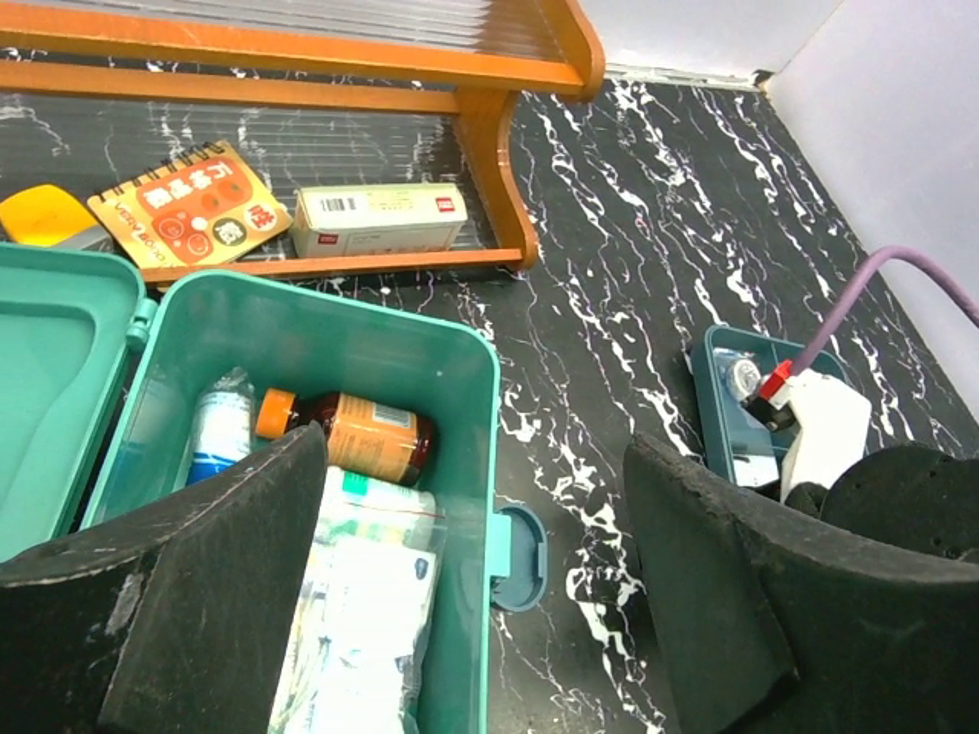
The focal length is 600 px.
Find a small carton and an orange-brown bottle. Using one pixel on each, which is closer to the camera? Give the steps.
Small carton: at (400, 217), depth ≈ 40.8 cm
Orange-brown bottle: at (383, 442), depth ≈ 33.9 cm
Compare the depths: 33.9 < 40.8
Closer: orange-brown bottle
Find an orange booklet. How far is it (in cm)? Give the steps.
Location: (199, 210)
Edge pixels: (122, 247), (260, 180)
Size in the image = √((260 − 122)² + (247 − 180)²) = 153 px
Real size ≈ 10.4 cm
Depth = focal length × real size / size in the image = 600 × 10.4 / 153 = 40.8 cm
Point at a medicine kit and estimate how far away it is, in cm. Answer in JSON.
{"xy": [83, 328], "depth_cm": 26.7}
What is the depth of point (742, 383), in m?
0.52
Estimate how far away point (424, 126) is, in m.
0.54
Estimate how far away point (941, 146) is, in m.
0.67
